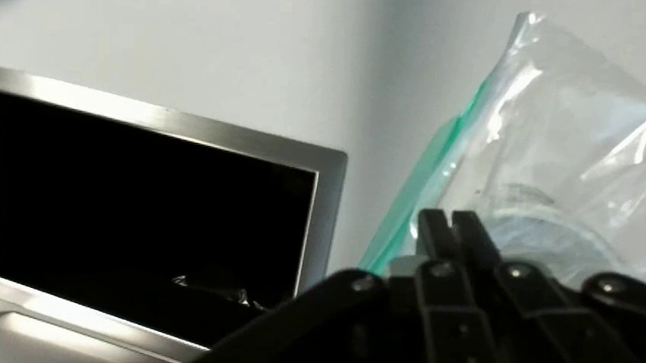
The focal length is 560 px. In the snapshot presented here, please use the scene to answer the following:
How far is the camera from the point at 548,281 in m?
0.122

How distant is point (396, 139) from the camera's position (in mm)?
341

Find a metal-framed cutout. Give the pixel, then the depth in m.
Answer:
(158,115), 0.385 m

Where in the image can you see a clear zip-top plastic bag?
(613,120)

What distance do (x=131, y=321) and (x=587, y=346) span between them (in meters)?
0.393

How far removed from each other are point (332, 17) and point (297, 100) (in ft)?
0.181

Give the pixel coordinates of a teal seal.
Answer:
[434, 176]

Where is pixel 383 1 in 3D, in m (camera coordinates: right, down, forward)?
(0.036, -0.106, 0.326)

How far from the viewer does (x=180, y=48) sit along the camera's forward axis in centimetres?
37.2

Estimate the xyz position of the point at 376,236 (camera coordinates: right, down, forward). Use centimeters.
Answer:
(3.2, 3.3, 33.3)

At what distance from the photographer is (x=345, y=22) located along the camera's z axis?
1.100 feet

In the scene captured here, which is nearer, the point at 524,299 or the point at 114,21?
the point at 524,299

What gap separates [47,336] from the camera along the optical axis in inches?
17.18

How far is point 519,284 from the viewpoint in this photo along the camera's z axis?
0.121 meters

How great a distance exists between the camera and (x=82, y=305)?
438 millimetres

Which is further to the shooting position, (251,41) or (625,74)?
(251,41)

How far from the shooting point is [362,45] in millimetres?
336

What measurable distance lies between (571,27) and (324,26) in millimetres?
140

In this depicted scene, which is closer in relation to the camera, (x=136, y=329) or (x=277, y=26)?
(x=277, y=26)

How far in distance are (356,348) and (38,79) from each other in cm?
37.5
